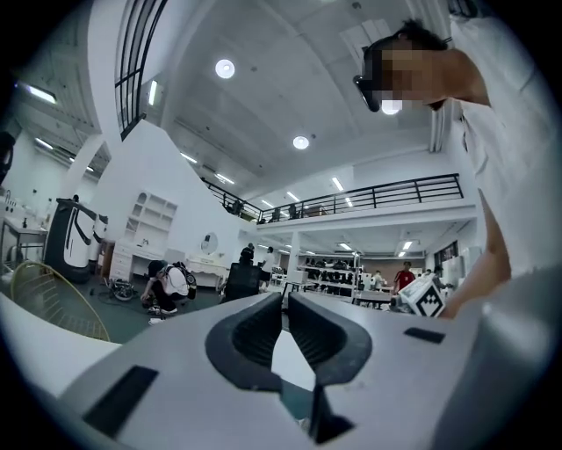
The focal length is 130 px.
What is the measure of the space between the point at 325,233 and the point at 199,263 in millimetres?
3810

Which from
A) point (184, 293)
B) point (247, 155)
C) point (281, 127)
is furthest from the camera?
point (247, 155)

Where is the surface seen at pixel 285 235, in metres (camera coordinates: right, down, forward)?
(0.105, 0.396, 5.527)

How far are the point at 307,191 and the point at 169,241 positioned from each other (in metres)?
6.563

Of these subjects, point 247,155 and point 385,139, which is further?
point 247,155

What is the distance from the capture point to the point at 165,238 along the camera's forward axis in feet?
7.961

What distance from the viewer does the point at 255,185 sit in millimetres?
7535

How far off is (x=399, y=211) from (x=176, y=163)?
5711mm

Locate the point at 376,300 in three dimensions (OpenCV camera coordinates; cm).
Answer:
(124.7, 100.1, 142.4)

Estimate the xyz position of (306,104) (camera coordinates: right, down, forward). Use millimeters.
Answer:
(747, -3866, 3292)

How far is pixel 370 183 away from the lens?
3.669 meters

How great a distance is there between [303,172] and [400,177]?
359.9cm

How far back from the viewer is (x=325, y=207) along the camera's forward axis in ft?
16.271

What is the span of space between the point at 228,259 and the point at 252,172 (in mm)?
5136

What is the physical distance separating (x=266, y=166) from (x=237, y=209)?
2623 millimetres

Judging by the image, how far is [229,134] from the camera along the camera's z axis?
4.732 meters

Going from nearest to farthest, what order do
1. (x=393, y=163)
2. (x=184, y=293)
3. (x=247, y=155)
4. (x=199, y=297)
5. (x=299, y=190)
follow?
(x=184, y=293) < (x=199, y=297) < (x=393, y=163) < (x=247, y=155) < (x=299, y=190)

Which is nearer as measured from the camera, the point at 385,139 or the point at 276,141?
the point at 385,139

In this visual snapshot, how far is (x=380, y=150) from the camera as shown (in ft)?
11.235

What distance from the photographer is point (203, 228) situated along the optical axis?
3.190m

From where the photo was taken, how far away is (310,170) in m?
5.123

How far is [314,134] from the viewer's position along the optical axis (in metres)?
4.251

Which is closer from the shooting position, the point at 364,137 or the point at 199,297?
the point at 199,297
